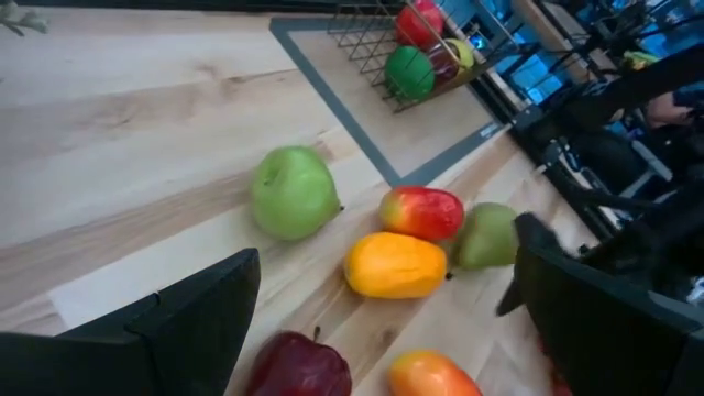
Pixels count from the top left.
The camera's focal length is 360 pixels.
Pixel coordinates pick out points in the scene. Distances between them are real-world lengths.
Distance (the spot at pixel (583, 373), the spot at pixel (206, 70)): 39 cm
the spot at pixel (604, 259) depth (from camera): 31 cm
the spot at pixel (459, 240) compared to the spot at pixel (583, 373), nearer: The spot at pixel (583, 373)
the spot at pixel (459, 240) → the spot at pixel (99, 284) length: 35 cm
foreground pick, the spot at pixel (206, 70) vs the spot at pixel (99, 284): The spot at pixel (99, 284)
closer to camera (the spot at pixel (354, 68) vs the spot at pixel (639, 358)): The spot at pixel (639, 358)
